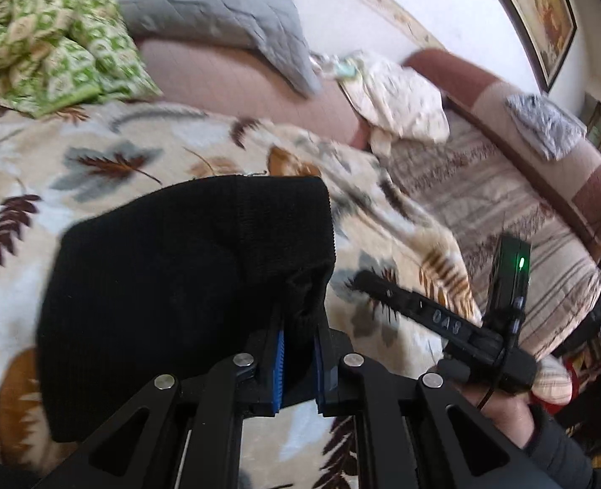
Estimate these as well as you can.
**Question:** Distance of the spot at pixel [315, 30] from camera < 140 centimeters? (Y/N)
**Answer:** Y.

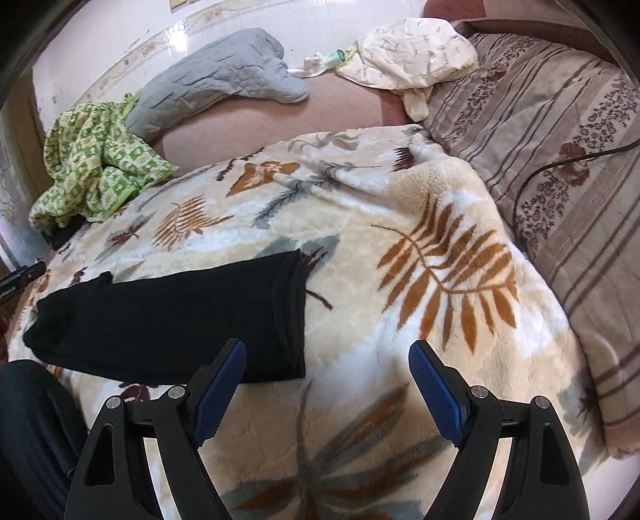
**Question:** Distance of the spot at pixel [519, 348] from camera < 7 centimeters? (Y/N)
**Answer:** N.

